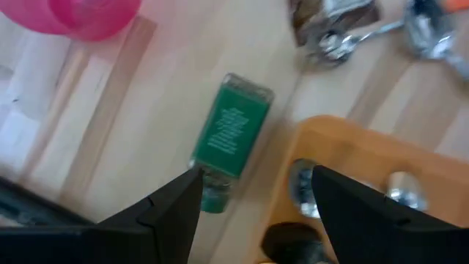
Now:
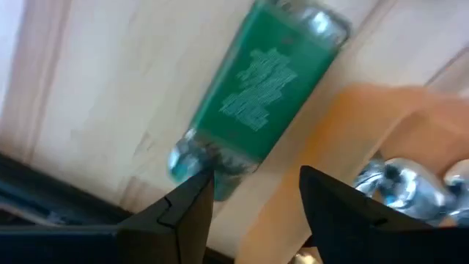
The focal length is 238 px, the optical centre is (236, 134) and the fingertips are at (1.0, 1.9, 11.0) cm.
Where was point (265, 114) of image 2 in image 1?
[235, 144]
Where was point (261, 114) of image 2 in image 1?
[232, 145]
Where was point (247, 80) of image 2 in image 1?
[221, 125]
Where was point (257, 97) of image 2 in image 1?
[228, 134]
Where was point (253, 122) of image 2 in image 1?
[228, 149]
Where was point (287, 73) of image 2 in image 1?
[243, 119]
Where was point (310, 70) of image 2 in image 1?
[256, 116]
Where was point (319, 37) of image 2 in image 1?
[257, 99]
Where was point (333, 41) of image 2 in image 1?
[266, 100]
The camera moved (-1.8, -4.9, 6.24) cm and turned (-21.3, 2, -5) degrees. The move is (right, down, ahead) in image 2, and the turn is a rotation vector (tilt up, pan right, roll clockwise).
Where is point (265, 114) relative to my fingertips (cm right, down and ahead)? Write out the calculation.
In image 1: (235, 144)
Lens distortion: small
With the camera's turn undone = (235, 144) rotated by (21.3, -2, 5) degrees = (229, 52)
Disparity in y = 52 - 114 = -62 px
Pixels from centre = 52 - 134 = -82 px
Depth = (focal length × move down - pixels from centre × move ahead) / disparity = (238 × (-4.9) - (-82) × 6.24) / (-62) = (-1166.2 - (-511.68)) / (-62) = -654.52 / (-62) = 10.6 cm
Right of the camera = (x - centre x) × depth / focal length = (265 - 236) × 10.6 / 238 = 1.3 cm
Down from the camera = (y - centre y) × depth / focal length = (114 - 134) × 10.6 / 238 = -0.9 cm
Offset = (right, down, depth) - fingertips = (1.3, -0.9, 10.6) - (1.0, 1.9, 11.0) = (0.3, -2.8, -0.4) cm
Between the fingers? no
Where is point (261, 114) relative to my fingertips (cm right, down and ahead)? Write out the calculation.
In image 1: (232, 145)
Lens distortion: small
With the camera's turn undone = (232, 145) rotated by (21.3, -2, 5) degrees = (226, 53)
Disparity in y = 53 - 114 = -61 px
Pixels from centre = 53 - 134 = -81 px
Depth = (focal length × move down - pixels from centre × move ahead) / disparity = (238 × (-4.9) - (-81) × 6.24) / (-61) = (-1166.2 - (-505.44)) / (-61) = -660.76 / (-61) = 10.8 cm
Right of the camera = (x - centre x) × depth / focal length = (261 - 236) × 10.8 / 238 = 1.1 cm
Down from the camera = (y - centre y) × depth / focal length = (114 - 134) × 10.8 / 238 = -0.9 cm
Offset = (right, down, depth) - fingertips = (1.1, -0.9, 10.8) - (1.0, 1.9, 11.0) = (0.1, -2.8, -0.2) cm
Between the fingers? no
